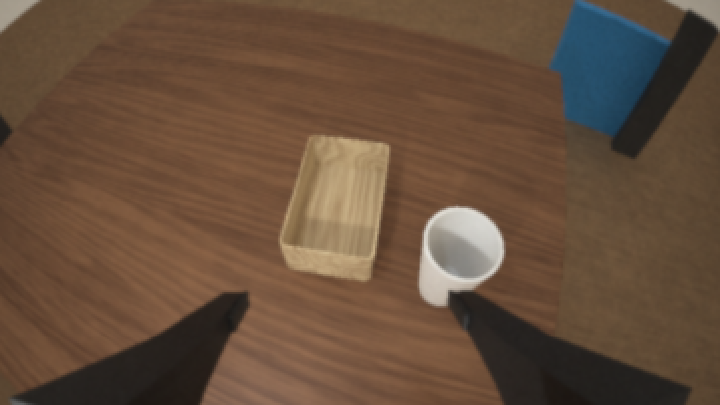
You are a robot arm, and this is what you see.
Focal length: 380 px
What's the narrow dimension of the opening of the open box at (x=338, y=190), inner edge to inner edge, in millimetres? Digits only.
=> 99
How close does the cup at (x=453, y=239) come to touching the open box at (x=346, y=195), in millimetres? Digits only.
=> 50
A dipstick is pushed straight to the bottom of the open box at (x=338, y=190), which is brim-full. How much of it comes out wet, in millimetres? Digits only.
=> 56
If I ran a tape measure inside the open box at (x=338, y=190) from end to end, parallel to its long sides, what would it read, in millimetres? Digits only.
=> 160
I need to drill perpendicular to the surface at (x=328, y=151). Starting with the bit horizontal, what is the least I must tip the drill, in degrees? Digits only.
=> 0
